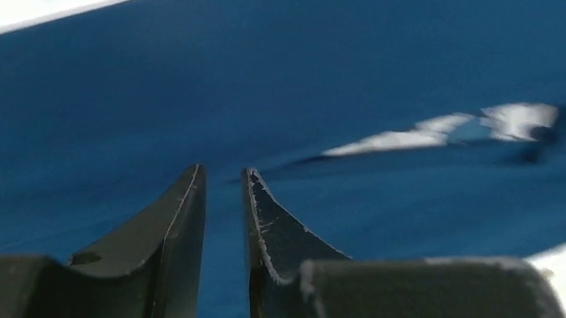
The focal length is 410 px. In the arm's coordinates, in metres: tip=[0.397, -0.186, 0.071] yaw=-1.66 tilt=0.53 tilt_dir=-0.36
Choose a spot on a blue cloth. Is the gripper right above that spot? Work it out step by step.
Blue cloth: pixel (45, 130)
Where the gripper would land: (209, 118)
Error right in the picture ≈ -0.076 m
Error up in the picture ≈ -0.002 m
Picture right, in the arm's axes = (cos(yaw), sin(yaw)) = (cos(-1.66), sin(-1.66)) = (-0.089, -0.996)
Picture up, in the arm's axes = (-sin(yaw), cos(yaw)) = (0.996, -0.089)
Move = error right · picture right + error up · picture up = -0.076 · (-0.089, -0.996) + (-0.002) · (0.996, -0.089) = (0.005, 0.076) m
Target = tip + move = (0.397, -0.186) + (0.005, 0.076) = (0.402, -0.110) m
Distance to move = √(0.005² + 0.076²) = 0.076 m
Lined up (within 0.02 m)? 0.076 ≥ 0.02, so no
